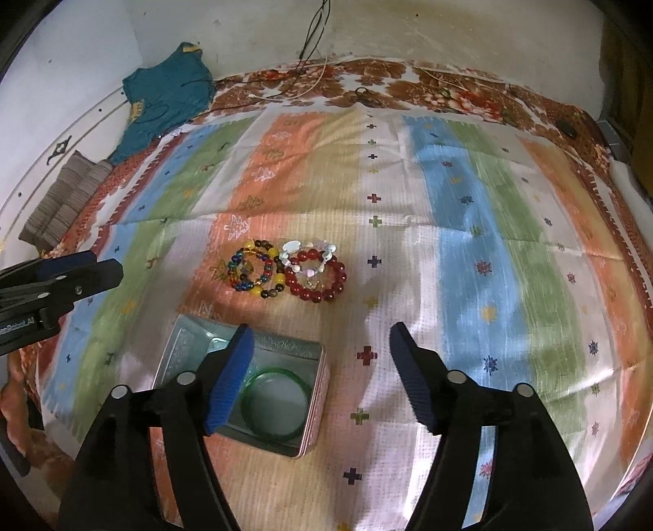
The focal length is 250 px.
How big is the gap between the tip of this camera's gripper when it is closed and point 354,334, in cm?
12.2

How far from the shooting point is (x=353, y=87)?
24.44 inches

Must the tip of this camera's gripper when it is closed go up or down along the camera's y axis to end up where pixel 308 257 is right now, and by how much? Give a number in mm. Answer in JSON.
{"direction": "up", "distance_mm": 48}

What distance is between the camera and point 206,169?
1.472 feet

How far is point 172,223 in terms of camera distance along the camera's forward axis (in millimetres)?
348

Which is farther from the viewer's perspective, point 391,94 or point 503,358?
point 391,94

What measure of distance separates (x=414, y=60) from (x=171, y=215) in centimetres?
91.5

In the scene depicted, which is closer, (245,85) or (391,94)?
(391,94)

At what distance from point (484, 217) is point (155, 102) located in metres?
1.08

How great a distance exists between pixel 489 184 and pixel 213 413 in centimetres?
48.5

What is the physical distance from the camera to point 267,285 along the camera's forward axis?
0.29m

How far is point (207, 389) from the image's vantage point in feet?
0.23

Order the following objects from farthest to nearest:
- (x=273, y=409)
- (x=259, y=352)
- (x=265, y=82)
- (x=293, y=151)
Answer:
(x=265, y=82) → (x=293, y=151) → (x=259, y=352) → (x=273, y=409)

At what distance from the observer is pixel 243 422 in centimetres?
20.3

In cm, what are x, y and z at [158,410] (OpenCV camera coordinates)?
(-5.3, 4.6, 5.7)

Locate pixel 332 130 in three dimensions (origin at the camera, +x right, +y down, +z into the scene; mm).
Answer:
(13, -289, 477)

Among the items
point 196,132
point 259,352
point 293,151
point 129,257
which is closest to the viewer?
point 259,352

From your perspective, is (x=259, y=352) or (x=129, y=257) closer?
(x=259, y=352)

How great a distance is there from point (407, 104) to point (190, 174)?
57.7cm

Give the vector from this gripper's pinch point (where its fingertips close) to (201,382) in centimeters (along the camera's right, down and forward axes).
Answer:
(-4.5, 0.4, -5.6)

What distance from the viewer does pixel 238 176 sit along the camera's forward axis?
1.377 feet

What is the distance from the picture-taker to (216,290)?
0.958ft

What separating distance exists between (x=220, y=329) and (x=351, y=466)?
0.17 metres

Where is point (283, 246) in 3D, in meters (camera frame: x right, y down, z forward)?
(-0.054, -0.027, 0.318)

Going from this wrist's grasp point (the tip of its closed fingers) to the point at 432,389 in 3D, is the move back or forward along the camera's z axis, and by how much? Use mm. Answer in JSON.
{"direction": "back", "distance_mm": 56}

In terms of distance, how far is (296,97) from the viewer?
2.035ft

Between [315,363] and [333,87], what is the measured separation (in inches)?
29.94
